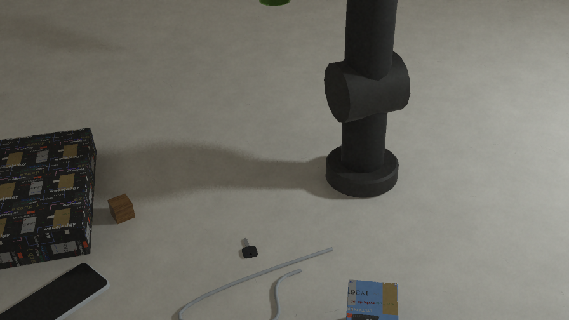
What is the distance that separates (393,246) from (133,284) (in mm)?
387

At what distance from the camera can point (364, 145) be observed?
3.134 feet

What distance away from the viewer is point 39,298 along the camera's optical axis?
81.4 cm

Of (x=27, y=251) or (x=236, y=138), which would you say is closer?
(x=27, y=251)

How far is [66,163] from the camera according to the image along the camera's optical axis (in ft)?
3.29

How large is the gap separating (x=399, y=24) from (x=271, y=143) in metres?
0.67

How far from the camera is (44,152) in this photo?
103.1 cm

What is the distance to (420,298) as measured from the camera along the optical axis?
0.81 metres

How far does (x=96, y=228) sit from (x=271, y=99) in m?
0.50

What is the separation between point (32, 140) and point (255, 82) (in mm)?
503

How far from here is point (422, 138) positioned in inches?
44.57

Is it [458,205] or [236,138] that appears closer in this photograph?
[458,205]

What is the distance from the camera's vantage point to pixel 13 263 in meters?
0.87

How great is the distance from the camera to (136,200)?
3.285ft

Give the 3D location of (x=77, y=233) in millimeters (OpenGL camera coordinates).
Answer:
(-305, -108, -869)

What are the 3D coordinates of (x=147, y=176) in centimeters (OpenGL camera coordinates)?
(-24.7, -3.0, -105.6)

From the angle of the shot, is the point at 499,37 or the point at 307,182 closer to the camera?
the point at 307,182
